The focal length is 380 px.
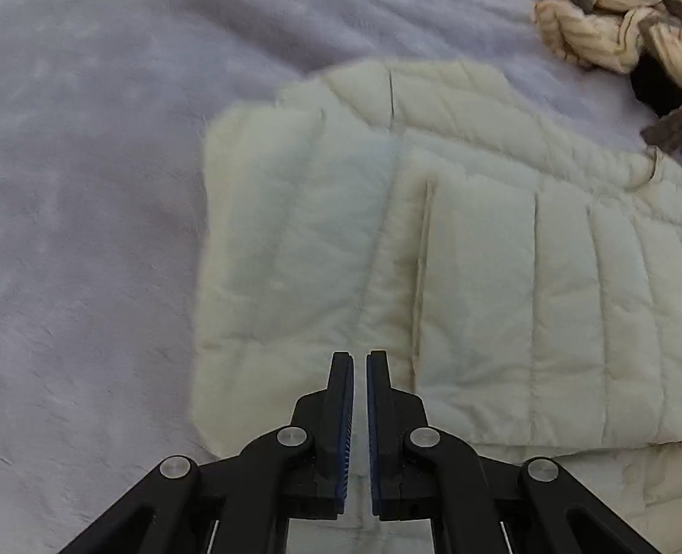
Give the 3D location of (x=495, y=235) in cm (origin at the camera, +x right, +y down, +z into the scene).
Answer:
(7.0, -1.8, 16.1)

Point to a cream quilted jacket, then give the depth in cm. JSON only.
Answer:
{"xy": [296, 246], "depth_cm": 15.7}

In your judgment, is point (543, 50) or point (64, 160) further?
point (543, 50)

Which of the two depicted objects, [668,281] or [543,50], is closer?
[668,281]

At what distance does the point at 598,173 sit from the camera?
222 mm

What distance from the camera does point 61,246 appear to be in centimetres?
16.3

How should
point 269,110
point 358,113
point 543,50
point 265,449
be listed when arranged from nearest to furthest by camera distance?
1. point 265,449
2. point 269,110
3. point 358,113
4. point 543,50

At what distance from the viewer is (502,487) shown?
6.2 cm

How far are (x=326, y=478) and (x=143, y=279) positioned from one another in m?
0.140

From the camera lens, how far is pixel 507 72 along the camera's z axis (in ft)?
0.939

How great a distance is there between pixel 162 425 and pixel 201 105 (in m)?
0.186

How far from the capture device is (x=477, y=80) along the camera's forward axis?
0.704 ft

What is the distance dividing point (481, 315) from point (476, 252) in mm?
28

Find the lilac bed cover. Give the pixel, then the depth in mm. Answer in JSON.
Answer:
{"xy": [52, 153], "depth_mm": 182}

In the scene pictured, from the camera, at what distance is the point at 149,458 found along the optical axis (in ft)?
0.452

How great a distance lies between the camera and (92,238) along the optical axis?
0.553 ft

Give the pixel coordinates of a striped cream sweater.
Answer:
(649, 26)

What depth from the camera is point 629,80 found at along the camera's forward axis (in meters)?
0.332

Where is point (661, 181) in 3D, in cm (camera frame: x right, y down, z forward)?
(26.8, -7.8, 22.4)

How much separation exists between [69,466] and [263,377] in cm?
11.1
